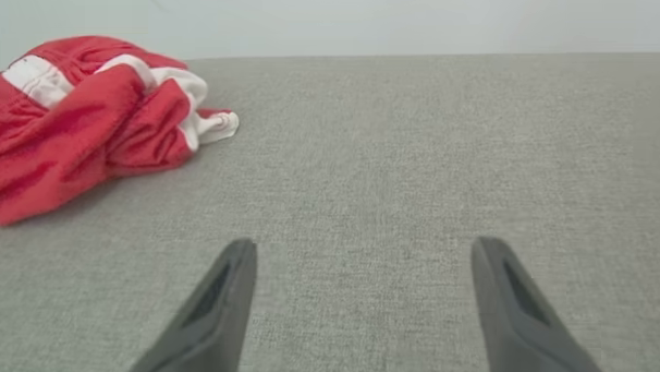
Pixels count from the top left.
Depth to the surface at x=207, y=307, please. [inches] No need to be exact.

3in

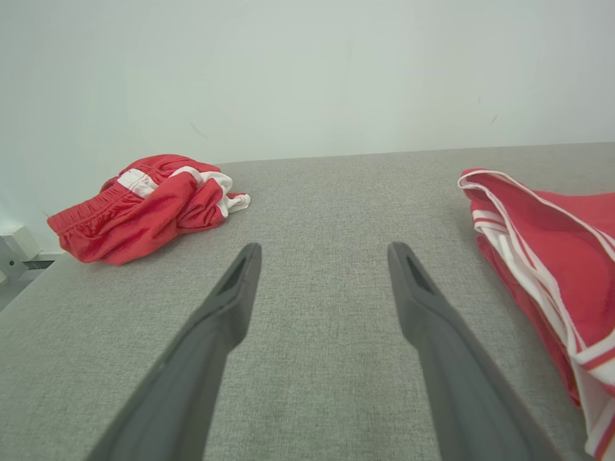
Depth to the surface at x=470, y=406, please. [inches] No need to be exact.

2in

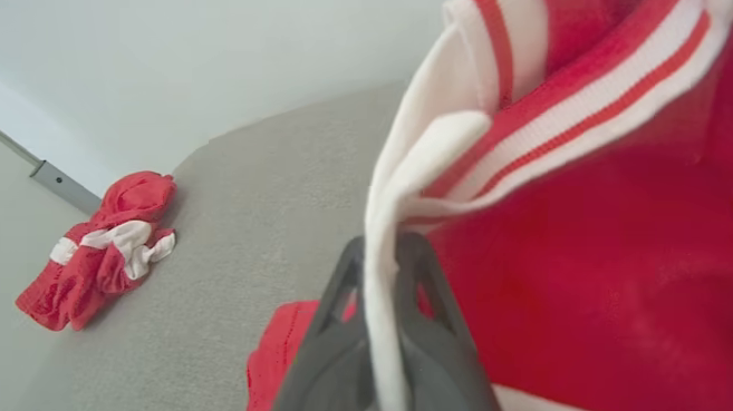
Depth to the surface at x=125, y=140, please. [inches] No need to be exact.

42in

